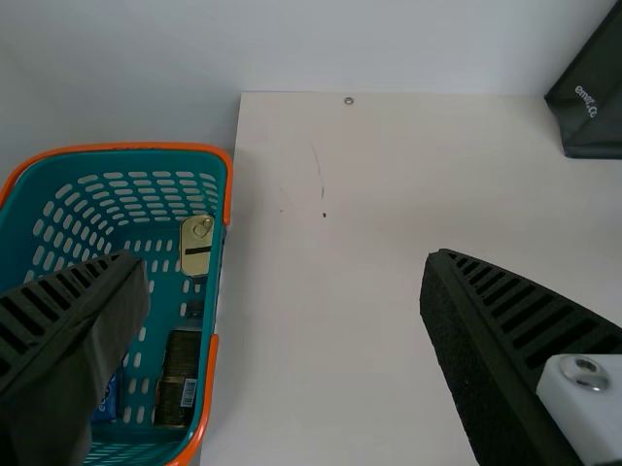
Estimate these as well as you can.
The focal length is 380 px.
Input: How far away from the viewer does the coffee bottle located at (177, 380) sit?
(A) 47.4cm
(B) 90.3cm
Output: A
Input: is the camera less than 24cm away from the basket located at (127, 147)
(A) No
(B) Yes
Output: A
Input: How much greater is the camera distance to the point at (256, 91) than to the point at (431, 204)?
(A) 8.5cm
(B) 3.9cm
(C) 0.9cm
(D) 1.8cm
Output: A
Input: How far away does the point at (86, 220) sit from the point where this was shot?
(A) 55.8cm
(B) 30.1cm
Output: A
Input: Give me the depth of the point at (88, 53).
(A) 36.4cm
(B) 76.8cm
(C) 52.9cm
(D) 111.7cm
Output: C
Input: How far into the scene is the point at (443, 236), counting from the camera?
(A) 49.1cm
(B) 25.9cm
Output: A
